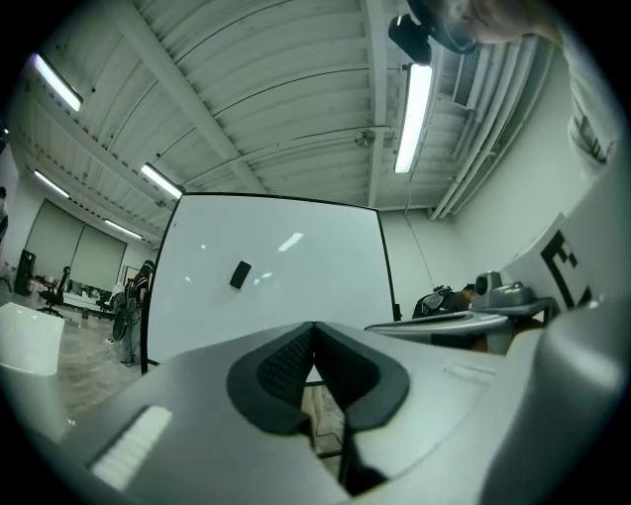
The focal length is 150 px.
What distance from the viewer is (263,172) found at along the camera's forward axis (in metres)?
1.749

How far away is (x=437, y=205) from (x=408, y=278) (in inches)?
53.82

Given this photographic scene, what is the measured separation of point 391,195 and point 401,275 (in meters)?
1.265

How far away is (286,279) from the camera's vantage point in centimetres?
58.6

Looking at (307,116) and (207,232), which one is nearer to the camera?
(207,232)

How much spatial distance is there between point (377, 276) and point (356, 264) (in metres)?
0.123

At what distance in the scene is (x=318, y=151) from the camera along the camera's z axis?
1.499 meters

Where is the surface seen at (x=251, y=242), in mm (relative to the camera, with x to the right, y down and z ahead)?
(-274, -44, 607)

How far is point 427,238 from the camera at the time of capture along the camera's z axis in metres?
2.098

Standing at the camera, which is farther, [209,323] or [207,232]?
[207,232]

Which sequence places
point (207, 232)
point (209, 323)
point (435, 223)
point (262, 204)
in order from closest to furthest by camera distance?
point (209, 323)
point (207, 232)
point (262, 204)
point (435, 223)

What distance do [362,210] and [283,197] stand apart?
1.390 feet

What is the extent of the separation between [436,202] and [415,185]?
593 mm

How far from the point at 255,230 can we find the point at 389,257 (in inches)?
81.09

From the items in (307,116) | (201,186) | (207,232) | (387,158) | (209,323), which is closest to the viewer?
(209,323)

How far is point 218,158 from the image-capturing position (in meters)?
1.454

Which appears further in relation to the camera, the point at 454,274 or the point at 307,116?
the point at 454,274

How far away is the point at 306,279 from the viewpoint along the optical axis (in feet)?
1.973

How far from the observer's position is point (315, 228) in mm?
691

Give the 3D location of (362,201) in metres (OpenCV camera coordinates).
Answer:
(0.762, -0.837, 2.315)

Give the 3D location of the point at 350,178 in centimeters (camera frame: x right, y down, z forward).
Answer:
(47.3, -100.9, 188.8)

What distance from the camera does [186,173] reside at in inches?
60.70

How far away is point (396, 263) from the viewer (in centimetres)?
208.2
